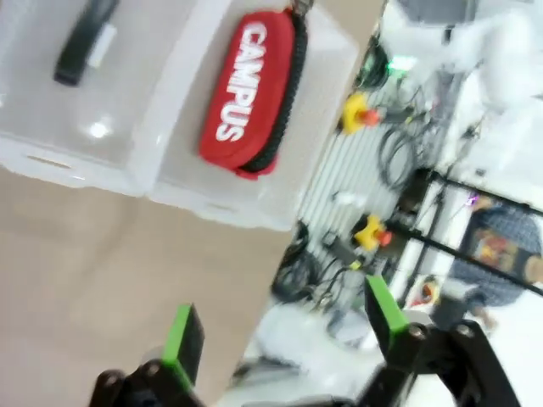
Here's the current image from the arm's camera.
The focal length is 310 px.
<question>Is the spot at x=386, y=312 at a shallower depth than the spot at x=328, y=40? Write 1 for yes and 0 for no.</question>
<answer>1</answer>
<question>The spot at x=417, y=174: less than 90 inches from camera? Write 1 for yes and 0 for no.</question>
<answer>1</answer>
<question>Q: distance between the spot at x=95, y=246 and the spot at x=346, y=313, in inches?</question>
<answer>32.9 inches</answer>
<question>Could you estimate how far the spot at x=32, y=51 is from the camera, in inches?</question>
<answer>8.8 inches</answer>
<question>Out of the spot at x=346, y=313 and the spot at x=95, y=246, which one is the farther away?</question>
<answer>the spot at x=346, y=313</answer>
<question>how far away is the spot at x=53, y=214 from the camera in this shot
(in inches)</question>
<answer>11.6 inches</answer>
